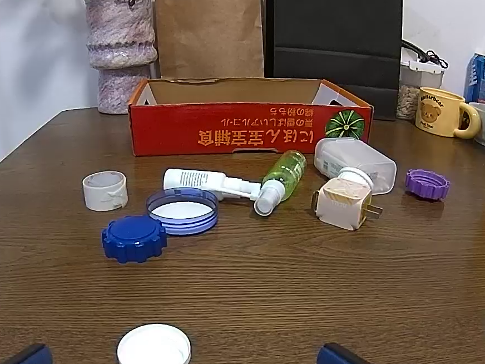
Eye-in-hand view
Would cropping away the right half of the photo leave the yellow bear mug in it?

No.

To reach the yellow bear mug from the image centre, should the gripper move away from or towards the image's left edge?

Away from.

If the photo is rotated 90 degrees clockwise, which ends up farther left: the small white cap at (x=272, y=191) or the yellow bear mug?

The small white cap.

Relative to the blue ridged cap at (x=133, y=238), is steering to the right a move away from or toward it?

Away from.

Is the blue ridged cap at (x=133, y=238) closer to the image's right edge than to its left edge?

No.

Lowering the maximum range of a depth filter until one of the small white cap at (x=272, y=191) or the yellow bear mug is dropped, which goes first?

The yellow bear mug.

